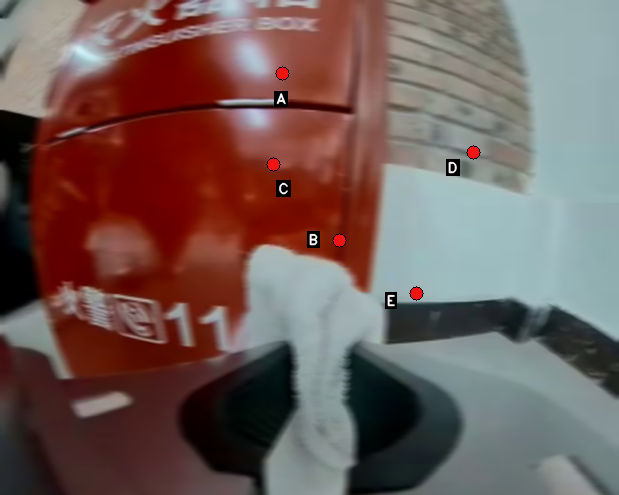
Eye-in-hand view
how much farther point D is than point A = 9.4 inches
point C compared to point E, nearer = Point C
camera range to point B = 4.6 inches
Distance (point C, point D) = 18.4 inches
